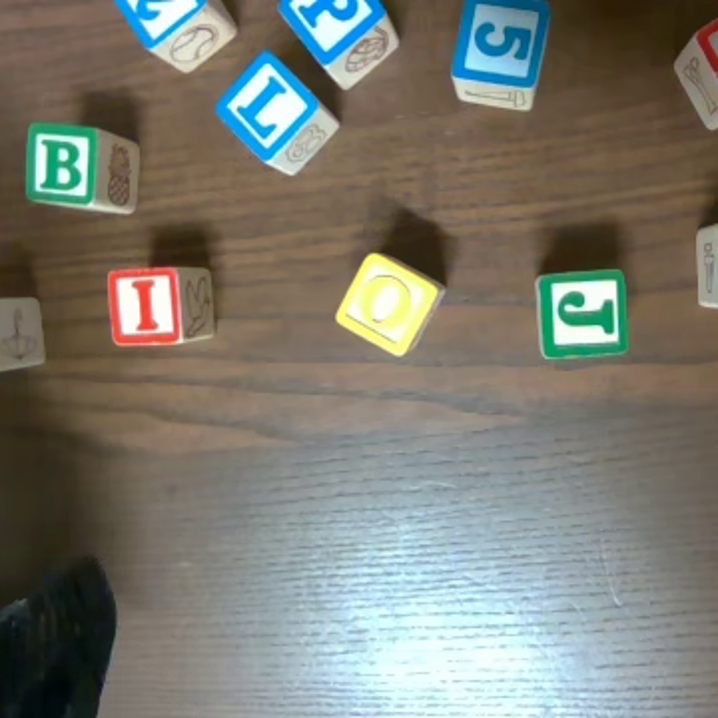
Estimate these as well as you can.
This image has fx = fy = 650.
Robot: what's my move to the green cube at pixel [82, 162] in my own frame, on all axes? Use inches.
5.2 inches left, 1.4 inches up and 7.3 inches forward
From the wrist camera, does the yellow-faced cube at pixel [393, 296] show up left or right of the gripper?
left
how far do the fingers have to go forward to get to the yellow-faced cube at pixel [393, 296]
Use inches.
6.0 inches
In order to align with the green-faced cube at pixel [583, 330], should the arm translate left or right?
right
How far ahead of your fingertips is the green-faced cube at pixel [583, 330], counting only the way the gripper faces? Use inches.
5.6 inches
